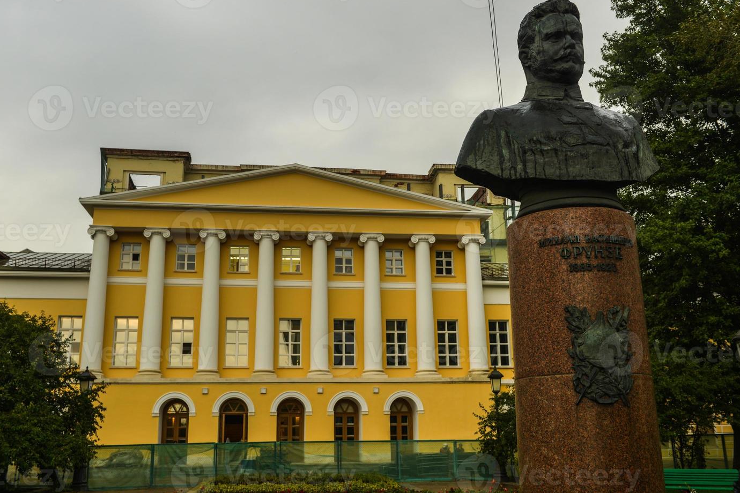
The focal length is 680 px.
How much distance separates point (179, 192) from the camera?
115ft

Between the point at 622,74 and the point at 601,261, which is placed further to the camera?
the point at 622,74

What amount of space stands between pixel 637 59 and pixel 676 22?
5.68 ft

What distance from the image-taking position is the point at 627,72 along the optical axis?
22822 mm

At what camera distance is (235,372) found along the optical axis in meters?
34.0

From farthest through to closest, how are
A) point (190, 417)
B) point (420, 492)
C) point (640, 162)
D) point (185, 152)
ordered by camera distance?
point (185, 152) > point (190, 417) > point (420, 492) > point (640, 162)

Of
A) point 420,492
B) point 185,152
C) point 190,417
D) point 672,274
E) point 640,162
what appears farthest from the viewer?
point 185,152

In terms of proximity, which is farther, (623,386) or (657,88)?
(657,88)

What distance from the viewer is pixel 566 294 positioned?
6305mm

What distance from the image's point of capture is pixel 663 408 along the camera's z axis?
60.2 ft

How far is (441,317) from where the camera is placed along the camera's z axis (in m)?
36.4

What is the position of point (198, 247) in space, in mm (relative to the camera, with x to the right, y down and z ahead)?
(-8979, 70, 35595)

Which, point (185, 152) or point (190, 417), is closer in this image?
point (190, 417)

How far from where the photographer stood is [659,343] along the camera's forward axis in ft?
64.6

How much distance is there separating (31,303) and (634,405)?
34.4m

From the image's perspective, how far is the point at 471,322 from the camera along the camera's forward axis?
118ft

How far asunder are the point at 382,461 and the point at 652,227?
1083 centimetres

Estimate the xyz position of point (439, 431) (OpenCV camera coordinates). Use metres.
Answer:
(3.51, 9.29, 34.10)

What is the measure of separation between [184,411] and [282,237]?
32.8 ft

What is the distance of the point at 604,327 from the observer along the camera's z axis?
6.17m

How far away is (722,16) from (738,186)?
466 cm

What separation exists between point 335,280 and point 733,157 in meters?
21.1

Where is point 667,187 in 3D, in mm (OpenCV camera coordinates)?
(9307, -1852, 21236)
